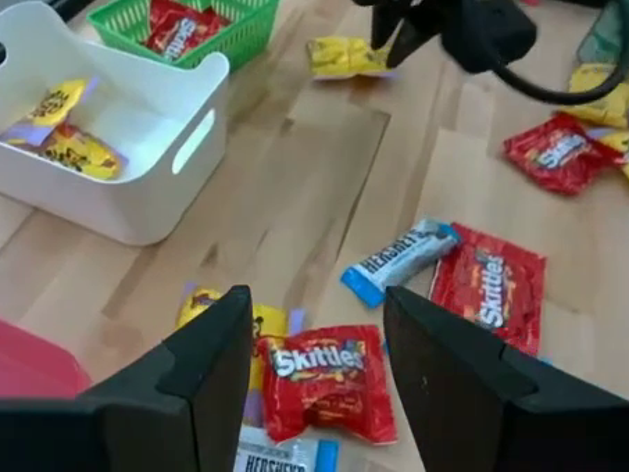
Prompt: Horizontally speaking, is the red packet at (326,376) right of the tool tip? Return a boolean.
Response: True

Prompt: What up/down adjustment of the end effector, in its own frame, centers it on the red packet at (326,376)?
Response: 11.1 centimetres down

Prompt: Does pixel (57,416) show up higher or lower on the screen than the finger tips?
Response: Lower

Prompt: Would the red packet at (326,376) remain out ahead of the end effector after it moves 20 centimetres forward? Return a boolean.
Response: False

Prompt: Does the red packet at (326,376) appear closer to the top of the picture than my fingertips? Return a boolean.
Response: False

